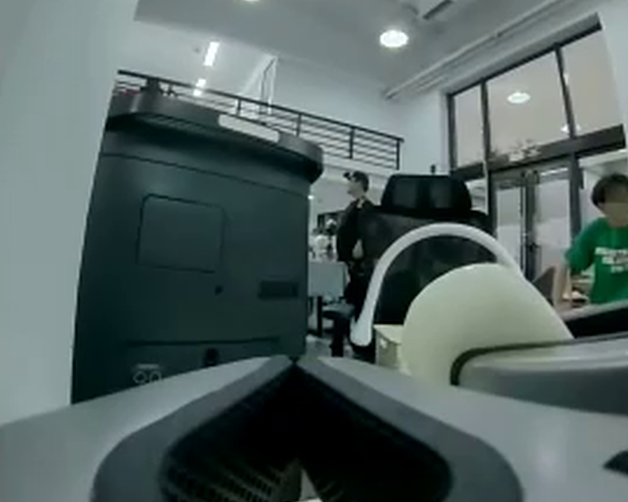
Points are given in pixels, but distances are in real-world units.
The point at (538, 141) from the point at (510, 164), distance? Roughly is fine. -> Straight line: 0.6 meters.
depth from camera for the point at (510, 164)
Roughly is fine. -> I'd say 5.1 meters.
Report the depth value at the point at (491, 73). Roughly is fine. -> 5.2 meters or so.
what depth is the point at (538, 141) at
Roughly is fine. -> Estimated at 4.7 meters.
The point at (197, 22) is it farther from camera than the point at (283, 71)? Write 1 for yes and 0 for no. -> 0
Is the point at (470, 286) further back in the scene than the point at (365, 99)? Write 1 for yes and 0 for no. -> 0
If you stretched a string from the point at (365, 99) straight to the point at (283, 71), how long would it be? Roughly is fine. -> My estimate is 1.8 meters.
